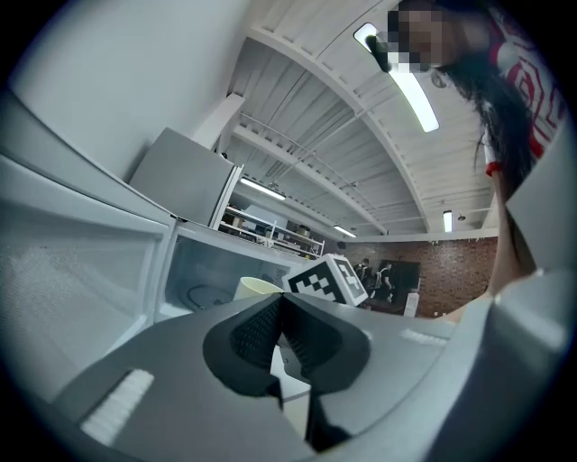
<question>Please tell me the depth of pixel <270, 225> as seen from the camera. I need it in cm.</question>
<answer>367.4</answer>
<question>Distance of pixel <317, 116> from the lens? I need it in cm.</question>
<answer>157.0</answer>
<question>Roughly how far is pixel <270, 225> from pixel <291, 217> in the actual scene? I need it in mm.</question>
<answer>976</answer>
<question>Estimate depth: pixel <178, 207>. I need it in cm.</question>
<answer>59.0</answer>
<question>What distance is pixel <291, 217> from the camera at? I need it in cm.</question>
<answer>440.8</answer>
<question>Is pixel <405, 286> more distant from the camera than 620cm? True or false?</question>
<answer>False</answer>
